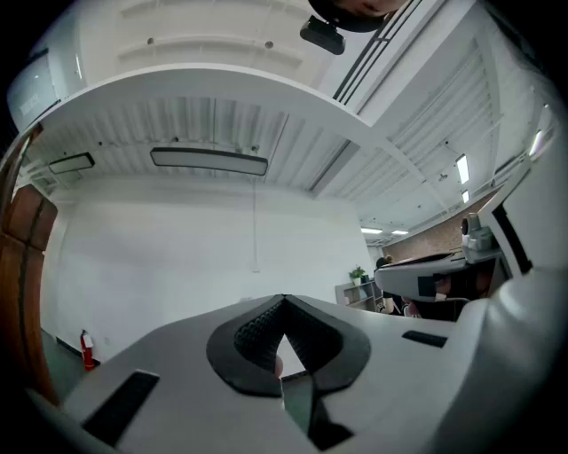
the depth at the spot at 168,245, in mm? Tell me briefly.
The range from the camera to the spot at 168,245 is 1149 millimeters.

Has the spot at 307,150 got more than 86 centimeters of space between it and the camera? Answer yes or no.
yes

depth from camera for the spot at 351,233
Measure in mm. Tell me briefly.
The spot at 351,233 has a depth from the camera of 2212 millimeters.

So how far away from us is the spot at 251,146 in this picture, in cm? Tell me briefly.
The camera sees the spot at 251,146 at a depth of 140.2 centimeters.

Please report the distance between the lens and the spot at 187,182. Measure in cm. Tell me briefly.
The distance from the camera to the spot at 187,182 is 153.9 centimeters.

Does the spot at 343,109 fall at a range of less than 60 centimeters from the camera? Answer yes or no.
no

